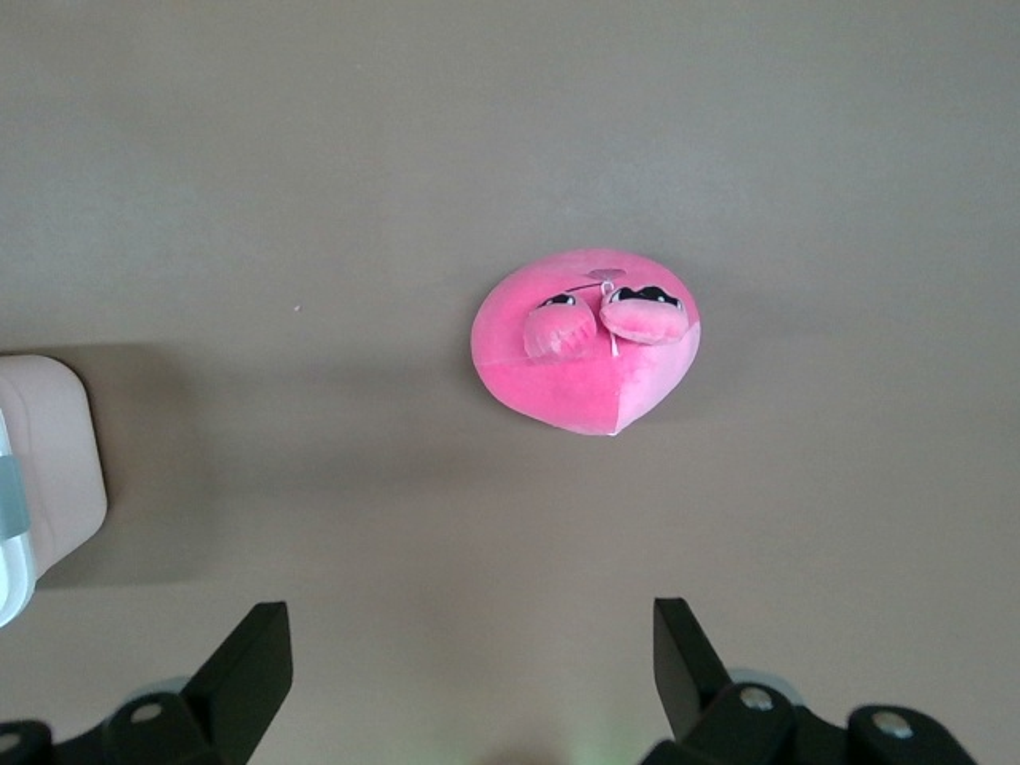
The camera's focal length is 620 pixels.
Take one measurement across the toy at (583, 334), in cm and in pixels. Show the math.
Physical size: about 16.8 cm
Edge pixels: (489, 297), (684, 375)
Size in pixels = sqrt((684 - 489)^2 + (375 - 297)^2) = 210 px
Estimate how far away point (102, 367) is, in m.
0.61
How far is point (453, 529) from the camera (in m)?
0.63
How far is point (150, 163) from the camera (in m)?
0.57
